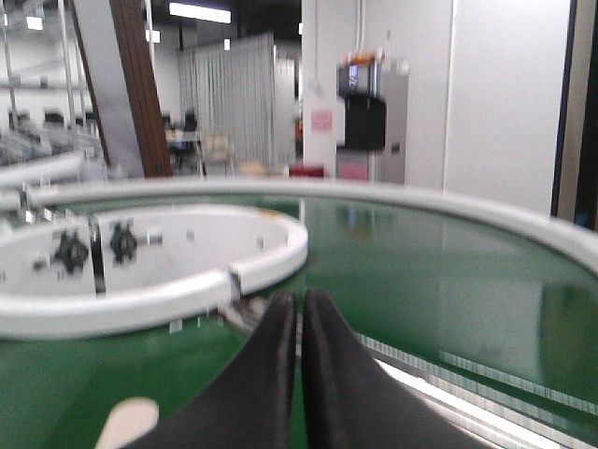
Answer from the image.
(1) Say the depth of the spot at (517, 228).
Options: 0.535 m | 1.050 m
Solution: 1.050 m
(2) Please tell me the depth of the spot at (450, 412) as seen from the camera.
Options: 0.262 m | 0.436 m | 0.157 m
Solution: 0.436 m
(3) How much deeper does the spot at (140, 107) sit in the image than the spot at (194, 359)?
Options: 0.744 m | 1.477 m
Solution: 1.477 m
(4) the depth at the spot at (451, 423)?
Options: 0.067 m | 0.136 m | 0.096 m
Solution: 0.067 m
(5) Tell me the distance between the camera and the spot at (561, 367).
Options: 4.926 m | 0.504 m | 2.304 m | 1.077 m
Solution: 0.504 m
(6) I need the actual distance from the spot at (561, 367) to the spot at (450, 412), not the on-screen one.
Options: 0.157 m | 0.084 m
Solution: 0.157 m
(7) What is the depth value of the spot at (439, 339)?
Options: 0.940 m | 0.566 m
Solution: 0.566 m
